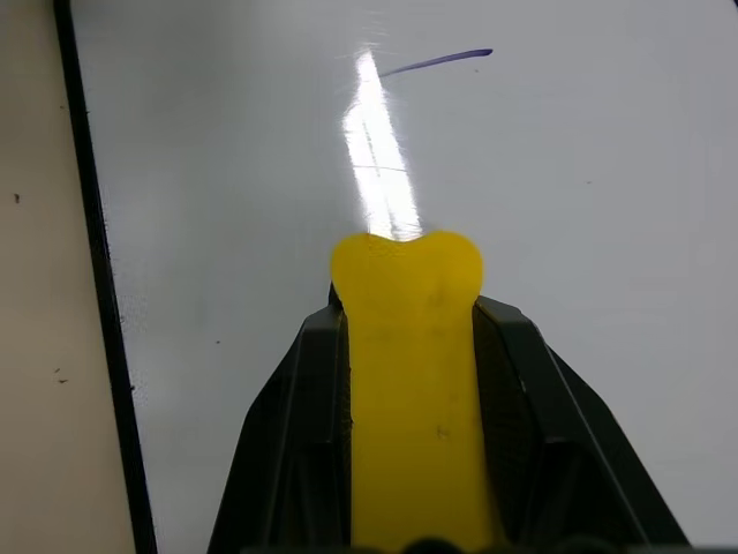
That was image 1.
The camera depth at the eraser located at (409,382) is 8.5 cm.
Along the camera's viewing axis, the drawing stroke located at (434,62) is 12.6 cm out.
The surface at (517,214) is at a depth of 11.6 cm.
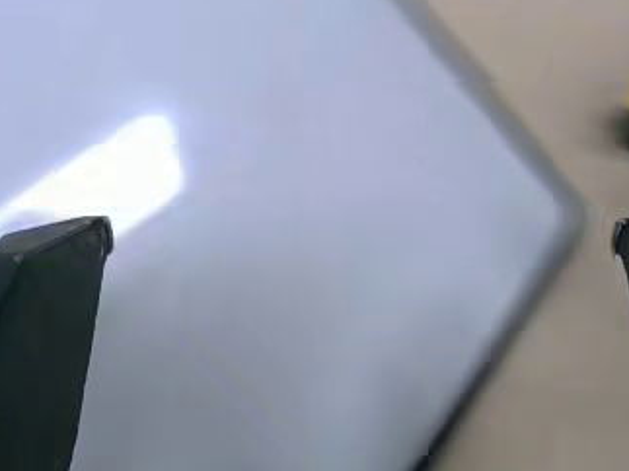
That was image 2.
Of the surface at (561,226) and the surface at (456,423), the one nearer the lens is the surface at (456,423).
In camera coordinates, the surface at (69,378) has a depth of 8.8 cm.
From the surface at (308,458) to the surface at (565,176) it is 15.6 cm.
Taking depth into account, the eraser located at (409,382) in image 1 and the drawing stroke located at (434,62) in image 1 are 9.0 cm apart.
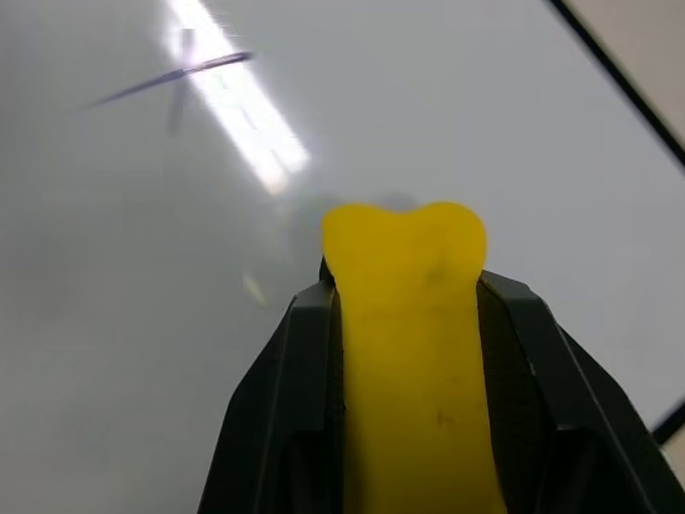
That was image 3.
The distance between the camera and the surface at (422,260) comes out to 9.4 cm.
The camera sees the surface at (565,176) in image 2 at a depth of 28.3 cm.
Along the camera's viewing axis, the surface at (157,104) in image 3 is 13.3 cm out.
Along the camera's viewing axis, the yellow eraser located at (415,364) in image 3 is 8.6 cm out.
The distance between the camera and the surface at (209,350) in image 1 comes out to 10.5 cm.
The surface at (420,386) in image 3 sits 8.4 cm from the camera.
